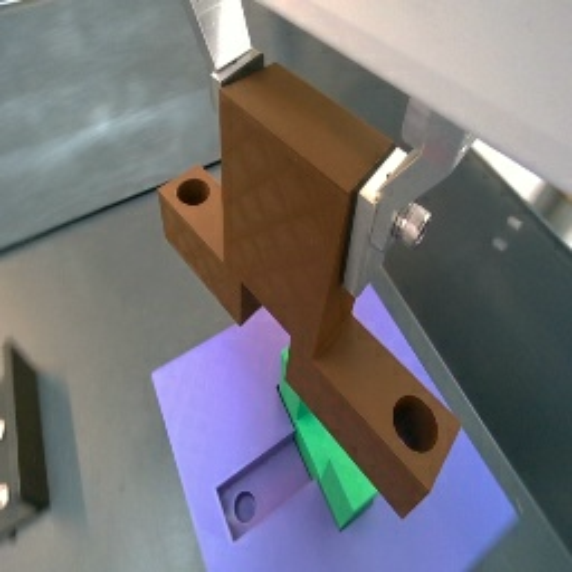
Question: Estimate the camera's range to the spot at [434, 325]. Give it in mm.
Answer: 401

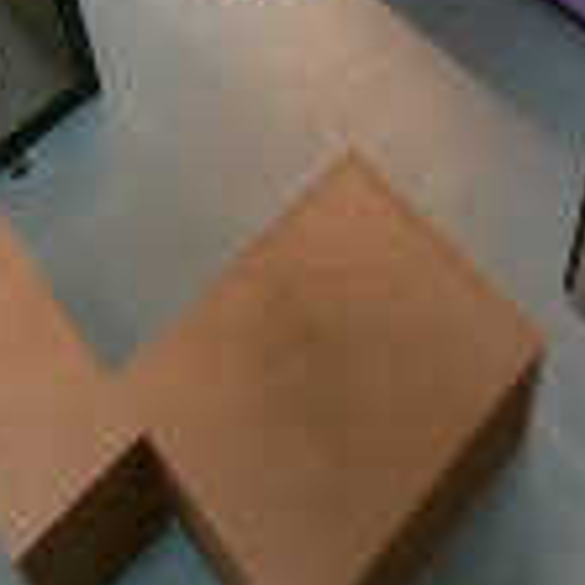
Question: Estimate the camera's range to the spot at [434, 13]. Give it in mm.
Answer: 263

